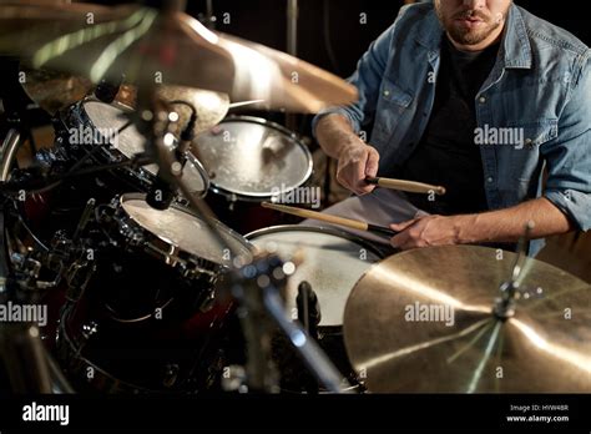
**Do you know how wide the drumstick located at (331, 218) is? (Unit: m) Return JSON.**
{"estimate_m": 0.015}

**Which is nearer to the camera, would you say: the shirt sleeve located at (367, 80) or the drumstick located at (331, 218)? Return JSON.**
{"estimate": "drumstick"}

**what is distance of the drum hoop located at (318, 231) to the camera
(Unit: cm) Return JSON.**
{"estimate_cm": 232.5}

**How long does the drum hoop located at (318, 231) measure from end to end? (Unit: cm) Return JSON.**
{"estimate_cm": 31.4}

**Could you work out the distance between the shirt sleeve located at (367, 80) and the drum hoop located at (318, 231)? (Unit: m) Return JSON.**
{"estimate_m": 0.494}

